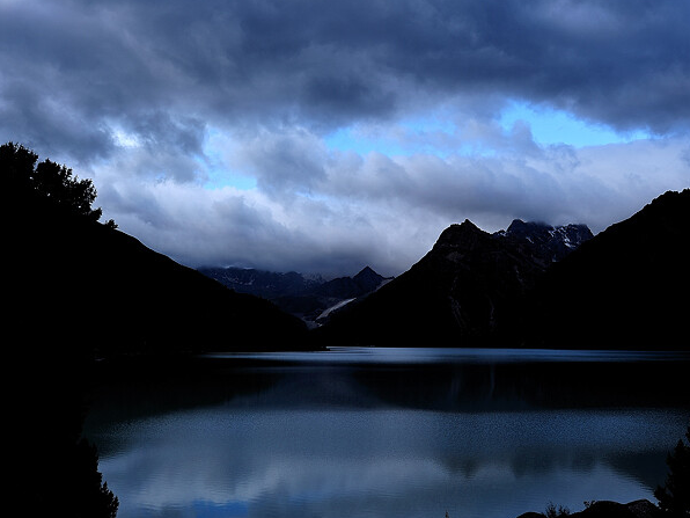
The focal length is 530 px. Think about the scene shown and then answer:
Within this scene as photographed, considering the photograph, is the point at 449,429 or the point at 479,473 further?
the point at 449,429

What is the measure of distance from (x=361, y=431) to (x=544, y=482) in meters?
23.2

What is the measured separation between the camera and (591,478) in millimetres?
34924

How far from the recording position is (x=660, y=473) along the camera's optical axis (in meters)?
35.9

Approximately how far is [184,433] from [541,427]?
3740 cm

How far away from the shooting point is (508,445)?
152ft

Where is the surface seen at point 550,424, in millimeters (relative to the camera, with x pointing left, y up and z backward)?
(-22896, -18634, -57497)

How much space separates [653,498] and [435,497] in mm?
12701

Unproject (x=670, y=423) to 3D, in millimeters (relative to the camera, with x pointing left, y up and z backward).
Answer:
(-36314, -18521, -56957)

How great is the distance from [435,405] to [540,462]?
126 feet

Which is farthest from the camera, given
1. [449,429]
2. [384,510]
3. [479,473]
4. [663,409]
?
[663,409]

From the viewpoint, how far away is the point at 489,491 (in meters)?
32.2

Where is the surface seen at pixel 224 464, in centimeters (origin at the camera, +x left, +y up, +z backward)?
(917, -1577, -4046)

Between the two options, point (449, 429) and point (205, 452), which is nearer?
point (205, 452)

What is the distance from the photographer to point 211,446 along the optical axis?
154 feet

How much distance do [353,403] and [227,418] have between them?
2139 centimetres

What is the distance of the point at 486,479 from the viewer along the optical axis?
35.1 metres

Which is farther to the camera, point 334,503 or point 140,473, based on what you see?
point 140,473

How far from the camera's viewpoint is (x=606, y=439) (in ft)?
158

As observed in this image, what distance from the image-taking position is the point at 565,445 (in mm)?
45784

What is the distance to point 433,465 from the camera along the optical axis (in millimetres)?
39061

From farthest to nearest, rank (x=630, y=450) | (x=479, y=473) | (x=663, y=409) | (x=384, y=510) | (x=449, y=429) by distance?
(x=663, y=409), (x=449, y=429), (x=630, y=450), (x=479, y=473), (x=384, y=510)

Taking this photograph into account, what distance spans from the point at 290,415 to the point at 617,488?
41.4 meters
